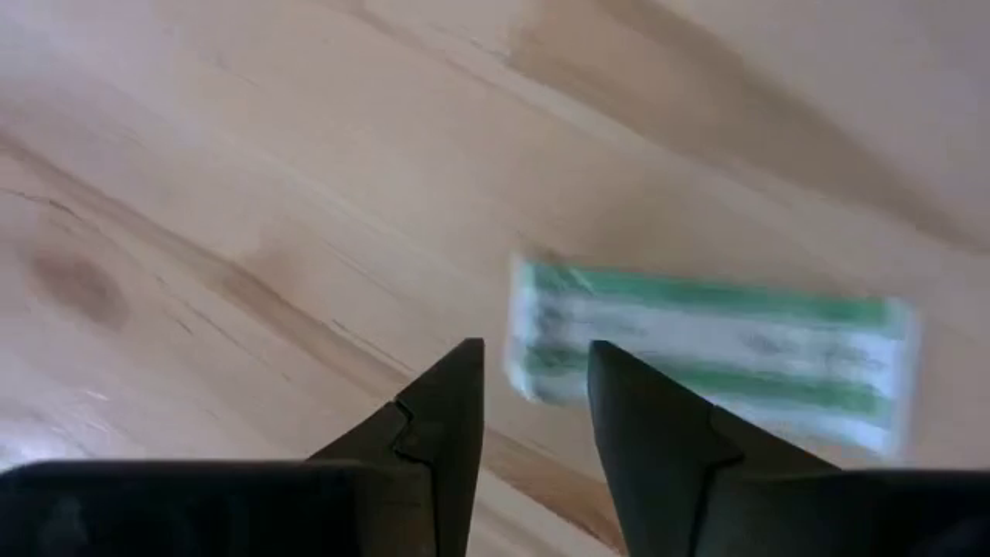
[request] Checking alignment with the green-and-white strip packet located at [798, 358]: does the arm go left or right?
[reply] Right
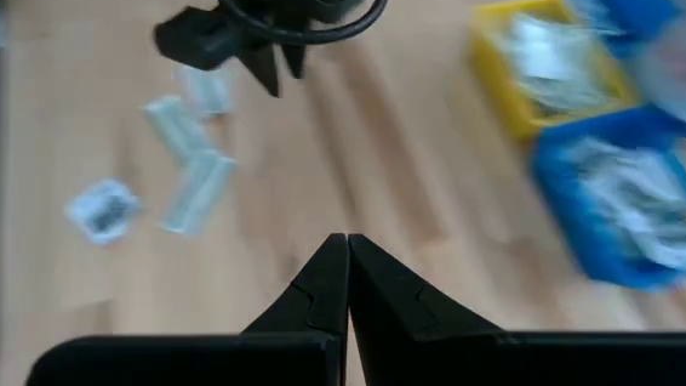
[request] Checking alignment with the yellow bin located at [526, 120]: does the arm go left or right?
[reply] Right
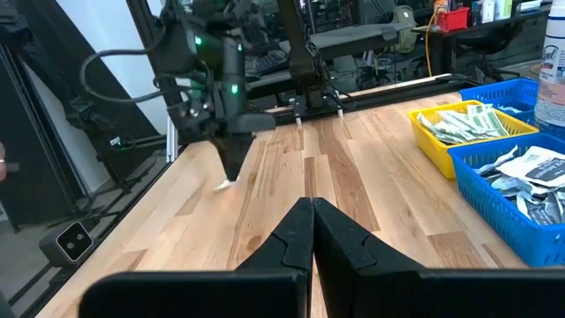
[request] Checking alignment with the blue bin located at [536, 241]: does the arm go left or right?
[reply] Right
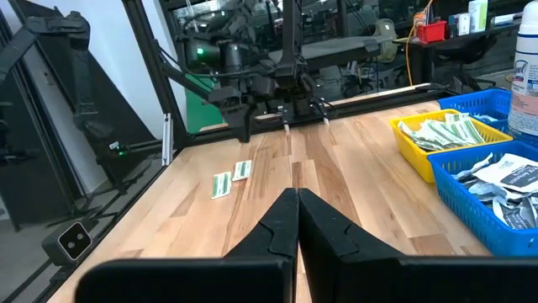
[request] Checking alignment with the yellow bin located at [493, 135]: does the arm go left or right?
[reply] Right
